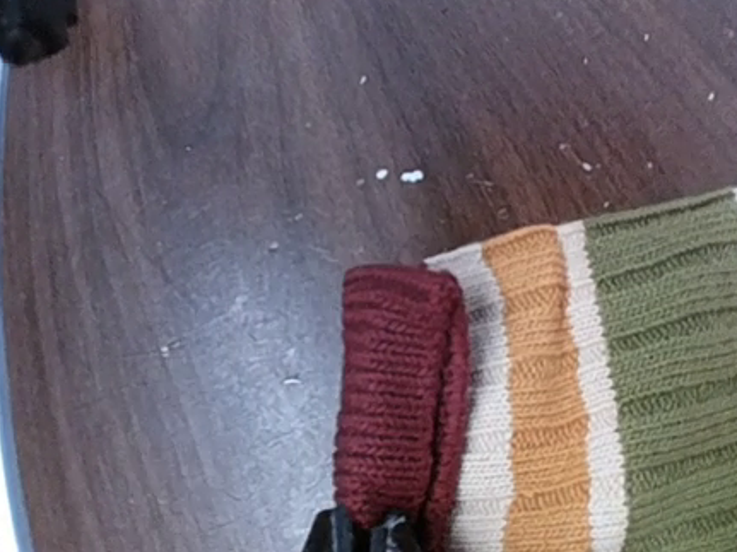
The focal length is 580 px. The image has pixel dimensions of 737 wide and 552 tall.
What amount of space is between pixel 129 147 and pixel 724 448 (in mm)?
165

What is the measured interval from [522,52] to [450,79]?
19mm

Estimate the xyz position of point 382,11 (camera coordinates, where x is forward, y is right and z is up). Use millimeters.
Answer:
(147, 4, 72)

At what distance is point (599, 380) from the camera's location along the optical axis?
0.098 meters

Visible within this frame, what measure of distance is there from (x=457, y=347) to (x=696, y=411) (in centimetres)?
4.6

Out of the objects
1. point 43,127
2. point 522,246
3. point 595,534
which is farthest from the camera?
point 43,127

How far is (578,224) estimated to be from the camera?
111mm

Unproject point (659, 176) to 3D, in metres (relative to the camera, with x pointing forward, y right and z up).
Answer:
(0.111, 0.061, 0.020)

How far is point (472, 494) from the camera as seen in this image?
98mm

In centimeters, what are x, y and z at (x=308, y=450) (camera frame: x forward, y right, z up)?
(11.3, -1.2, -3.5)

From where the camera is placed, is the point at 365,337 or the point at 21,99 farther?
the point at 21,99

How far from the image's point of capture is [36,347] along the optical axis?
0.465 feet

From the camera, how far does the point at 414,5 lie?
14.5cm

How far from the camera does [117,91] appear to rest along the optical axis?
0.551ft

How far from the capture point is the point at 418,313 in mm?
99

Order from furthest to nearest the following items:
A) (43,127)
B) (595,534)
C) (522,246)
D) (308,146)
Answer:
(43,127) > (308,146) > (522,246) > (595,534)

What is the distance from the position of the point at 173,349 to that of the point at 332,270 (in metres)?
0.042

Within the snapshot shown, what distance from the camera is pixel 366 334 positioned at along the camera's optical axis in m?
0.100

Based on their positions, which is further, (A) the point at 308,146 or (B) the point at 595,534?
(A) the point at 308,146

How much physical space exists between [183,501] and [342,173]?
0.270 ft

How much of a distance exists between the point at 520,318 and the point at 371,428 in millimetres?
35

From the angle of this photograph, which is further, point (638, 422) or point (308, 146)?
point (308, 146)

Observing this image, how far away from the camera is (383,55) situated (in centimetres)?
14.2
